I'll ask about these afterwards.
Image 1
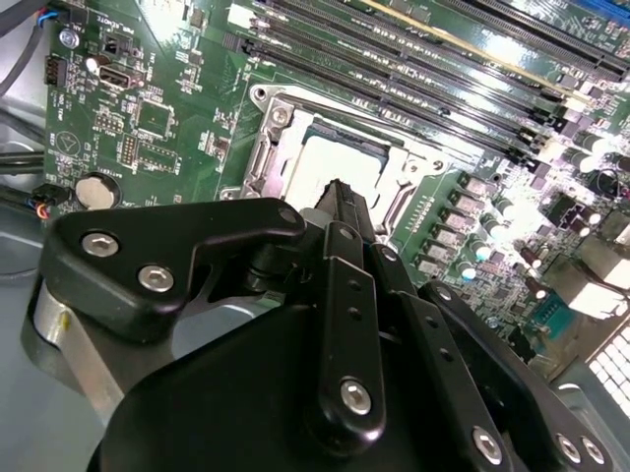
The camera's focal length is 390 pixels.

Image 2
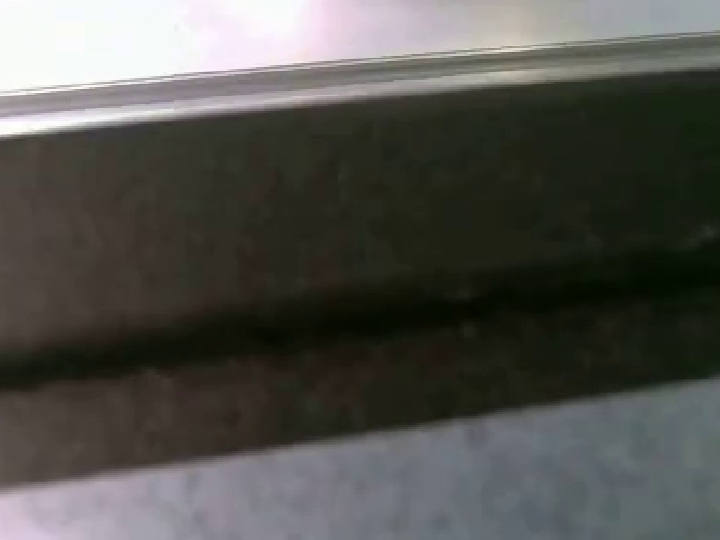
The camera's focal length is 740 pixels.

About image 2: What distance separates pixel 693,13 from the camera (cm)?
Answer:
22.5
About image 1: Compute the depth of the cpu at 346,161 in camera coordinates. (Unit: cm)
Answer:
19.1
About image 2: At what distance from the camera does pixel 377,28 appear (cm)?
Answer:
21.6
